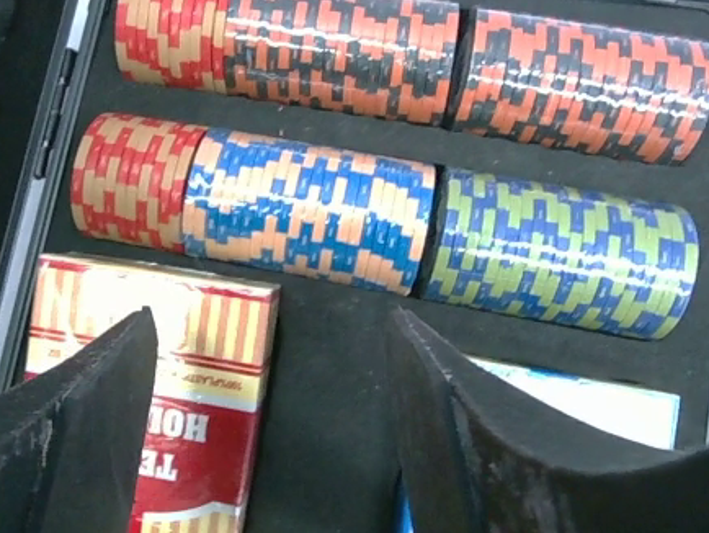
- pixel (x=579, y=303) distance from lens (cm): 17.9
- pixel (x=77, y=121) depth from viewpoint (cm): 19.6
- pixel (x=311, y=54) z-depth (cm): 18.3
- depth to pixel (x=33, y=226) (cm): 19.0
